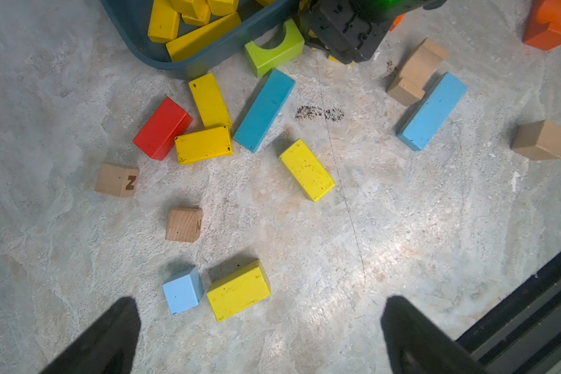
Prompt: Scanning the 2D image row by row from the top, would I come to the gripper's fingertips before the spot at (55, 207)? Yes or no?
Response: No.

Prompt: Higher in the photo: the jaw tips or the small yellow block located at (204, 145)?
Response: In the photo, the small yellow block located at (204, 145) appears higher than the jaw tips.

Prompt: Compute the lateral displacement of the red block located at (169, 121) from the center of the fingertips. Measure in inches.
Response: Close to 4 in to the left.

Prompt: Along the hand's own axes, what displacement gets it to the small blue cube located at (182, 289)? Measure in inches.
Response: The gripper should go 3 in to the left, 6 in down and 5 in forward.

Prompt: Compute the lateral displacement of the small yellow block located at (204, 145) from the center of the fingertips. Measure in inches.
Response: Close to 2 in to the left.

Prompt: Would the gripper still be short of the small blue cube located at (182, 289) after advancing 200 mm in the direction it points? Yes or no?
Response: No

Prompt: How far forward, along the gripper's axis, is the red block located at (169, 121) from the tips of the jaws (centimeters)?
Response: About 21 cm, forward only.

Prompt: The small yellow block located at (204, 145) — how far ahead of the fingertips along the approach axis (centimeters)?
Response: 19 cm from the fingertips.

